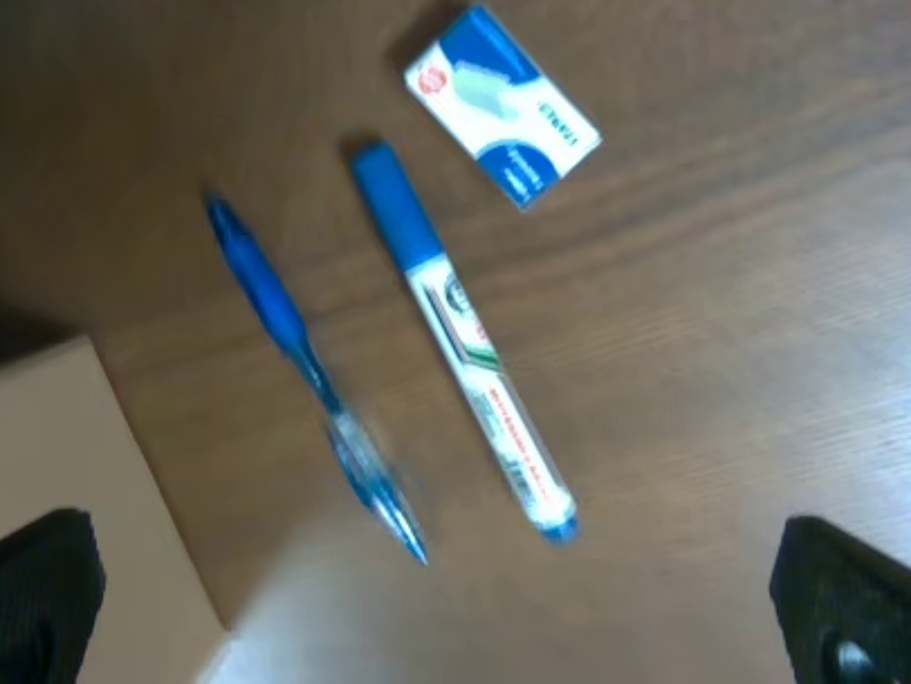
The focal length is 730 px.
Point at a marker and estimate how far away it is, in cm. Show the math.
Pixel: (405, 225)
Endpoints: (365, 150), (567, 541)
Span in pixels = √((567 - 365)² + (541 - 150)²) = 440 px
Real span ≈ 14.1 cm
Depth = focal length · real span / span in pixels = 730 · 14.1 / 440 = 23.4 cm
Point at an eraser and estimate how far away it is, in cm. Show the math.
Pixel: (479, 81)
Endpoints: (439, 39), (561, 173)
Span in pixels = √((561 - 439)² + (173 - 39)²) = 181 px
Real span ≈ 5.2 cm
Depth = focal length · real span / span in pixels = 730 · 5.2 / 181 = 21.0 cm
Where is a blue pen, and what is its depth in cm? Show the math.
Pixel: (369, 474)
Endpoints: (211, 198), (416, 557)
Span in pixels = √((416 - 211)² + (557 - 198)²) = 413 px
Real span ≈ 14.3 cm
Depth = focal length · real span / span in pixels = 730 · 14.3 / 413 = 25.3 cm
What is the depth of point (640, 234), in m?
0.225
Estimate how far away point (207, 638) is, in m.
0.280
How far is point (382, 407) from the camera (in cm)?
25.4
